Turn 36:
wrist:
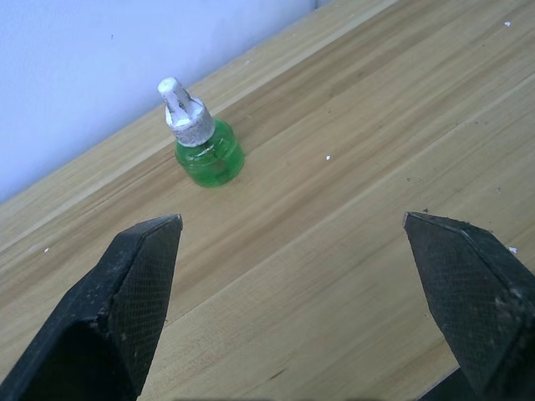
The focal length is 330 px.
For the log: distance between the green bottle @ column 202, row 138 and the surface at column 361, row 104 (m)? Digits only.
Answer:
0.117
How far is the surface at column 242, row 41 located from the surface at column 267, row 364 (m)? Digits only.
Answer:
0.300
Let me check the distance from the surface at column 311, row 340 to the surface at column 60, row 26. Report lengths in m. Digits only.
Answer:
0.299
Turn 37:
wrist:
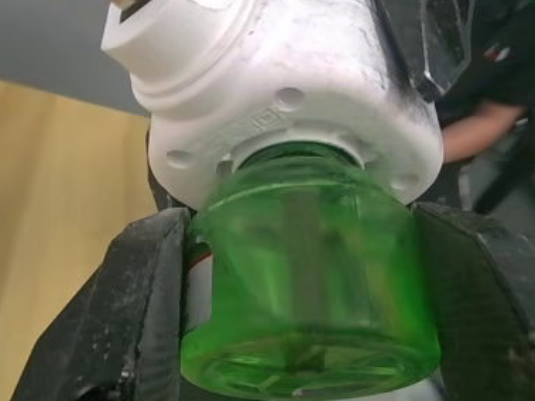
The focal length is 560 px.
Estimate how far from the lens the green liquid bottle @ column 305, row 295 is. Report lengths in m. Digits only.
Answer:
0.076
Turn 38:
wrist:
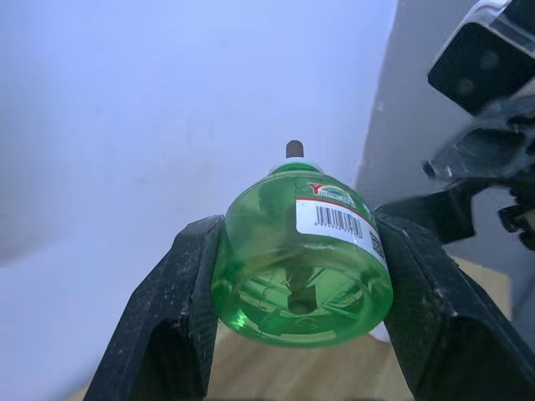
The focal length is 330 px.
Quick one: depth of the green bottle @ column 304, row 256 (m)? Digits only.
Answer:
0.068
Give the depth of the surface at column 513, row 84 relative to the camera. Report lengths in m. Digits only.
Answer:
0.149
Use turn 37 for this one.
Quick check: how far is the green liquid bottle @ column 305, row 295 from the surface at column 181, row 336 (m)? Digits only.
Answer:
0.020
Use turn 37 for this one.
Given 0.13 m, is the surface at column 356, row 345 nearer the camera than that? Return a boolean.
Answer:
true
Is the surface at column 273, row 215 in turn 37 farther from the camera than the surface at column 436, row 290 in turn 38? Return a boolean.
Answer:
true
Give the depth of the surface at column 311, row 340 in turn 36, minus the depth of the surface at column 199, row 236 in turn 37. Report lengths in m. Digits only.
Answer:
0.078
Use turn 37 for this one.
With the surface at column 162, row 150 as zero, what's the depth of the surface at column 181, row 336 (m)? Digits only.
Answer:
-0.022
